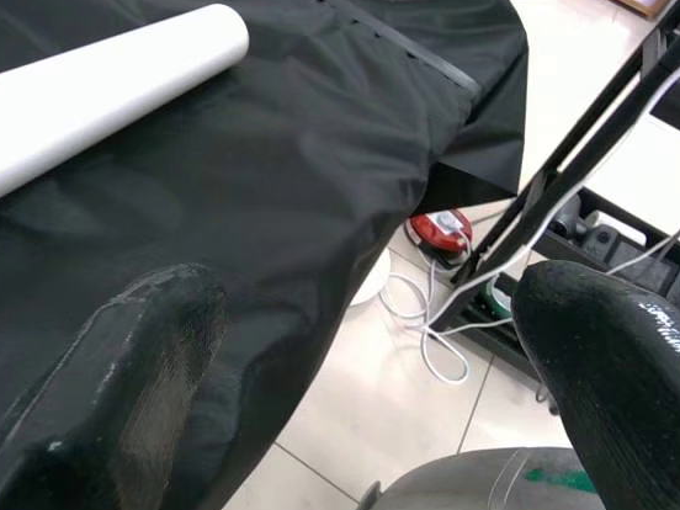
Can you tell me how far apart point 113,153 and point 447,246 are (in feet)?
3.07

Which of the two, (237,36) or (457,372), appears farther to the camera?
(457,372)

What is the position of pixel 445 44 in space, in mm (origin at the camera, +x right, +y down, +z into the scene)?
(69, -137, 330)

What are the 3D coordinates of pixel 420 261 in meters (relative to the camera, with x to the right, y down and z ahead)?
(0.165, 0.014, 1.041)

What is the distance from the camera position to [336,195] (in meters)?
0.20

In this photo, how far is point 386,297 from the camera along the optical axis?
97.6 centimetres

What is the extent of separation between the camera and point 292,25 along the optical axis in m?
0.27

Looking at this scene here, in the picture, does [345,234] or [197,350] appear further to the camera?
[345,234]

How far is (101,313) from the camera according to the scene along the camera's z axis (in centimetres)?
7.2

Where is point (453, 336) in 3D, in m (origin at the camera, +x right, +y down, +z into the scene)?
(0.218, 0.157, 0.976)

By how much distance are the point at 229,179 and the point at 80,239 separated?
5.9 cm

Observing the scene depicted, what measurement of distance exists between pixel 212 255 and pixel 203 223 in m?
0.01

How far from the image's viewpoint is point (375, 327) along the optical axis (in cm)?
94.2

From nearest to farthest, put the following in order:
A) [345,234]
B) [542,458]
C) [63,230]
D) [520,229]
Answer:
[63,230]
[345,234]
[542,458]
[520,229]

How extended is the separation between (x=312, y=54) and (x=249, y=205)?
0.387ft

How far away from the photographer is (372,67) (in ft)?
0.89

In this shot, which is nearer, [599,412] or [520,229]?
[599,412]

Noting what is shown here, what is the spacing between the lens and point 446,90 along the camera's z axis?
29.1 cm

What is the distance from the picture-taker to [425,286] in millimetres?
1018

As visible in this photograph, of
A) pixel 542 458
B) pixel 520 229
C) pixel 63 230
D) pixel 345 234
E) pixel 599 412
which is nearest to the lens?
pixel 599 412

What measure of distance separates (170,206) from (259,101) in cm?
7.8

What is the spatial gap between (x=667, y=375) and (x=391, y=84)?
0.23m

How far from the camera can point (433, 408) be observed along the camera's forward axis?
2.958 ft
